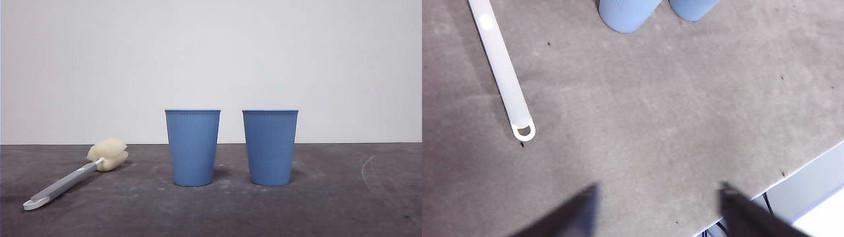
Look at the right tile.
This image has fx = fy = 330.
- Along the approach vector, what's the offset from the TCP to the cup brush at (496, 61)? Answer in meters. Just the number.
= 0.20
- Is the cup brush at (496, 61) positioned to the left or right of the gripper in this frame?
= left
